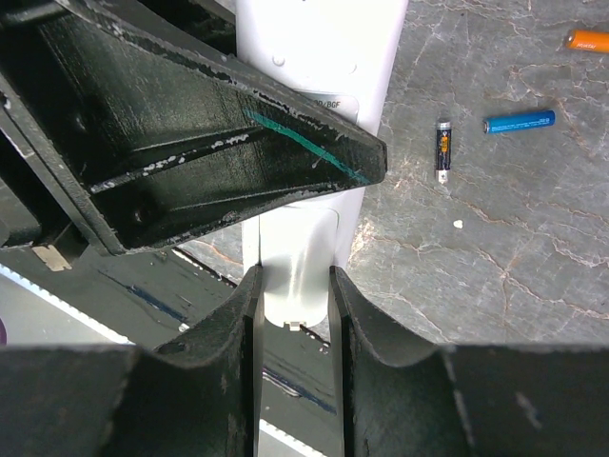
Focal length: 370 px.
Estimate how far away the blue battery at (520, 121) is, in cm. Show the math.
Physical span ≈ 4.4 cm
Edge pixels: (485, 127), (554, 117)
Span in the image = √((554 - 485)² + (127 - 117)²) = 70 px
Depth = focal length × physical span / span in the image = 370 × 4.4 / 70 = 23.3 cm
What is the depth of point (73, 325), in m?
0.37
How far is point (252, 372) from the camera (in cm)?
9.1
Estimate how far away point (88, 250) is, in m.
0.34
